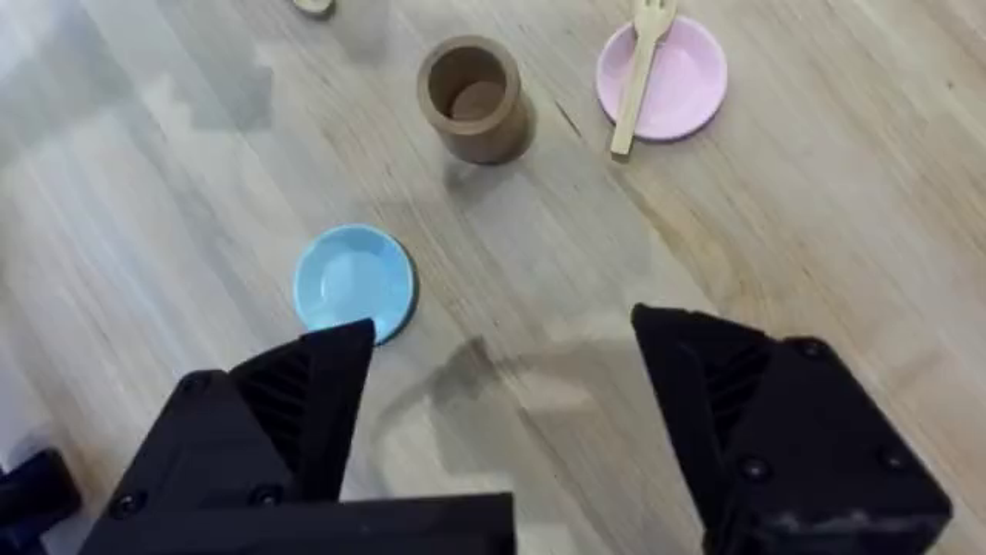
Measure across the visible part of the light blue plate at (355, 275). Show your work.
Real span ≈ 8.1 cm
Edges: (296, 269), (415, 294)
Span in the image = √((415 − 296)² + (294 − 269)²) = 122 px
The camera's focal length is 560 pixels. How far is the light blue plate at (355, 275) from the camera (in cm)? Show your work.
Depth = focal length × real span ÷ span in the image = 560 × 8.1 ÷ 122 = 37.2 cm
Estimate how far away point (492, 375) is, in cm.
35.3
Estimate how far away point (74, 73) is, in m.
0.404
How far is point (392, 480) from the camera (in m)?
0.354
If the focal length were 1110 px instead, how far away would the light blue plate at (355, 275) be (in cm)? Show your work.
Depth = focal length × real span ÷ span in the image = 1110 × 8.1 ÷ 122 = 73.7 cm
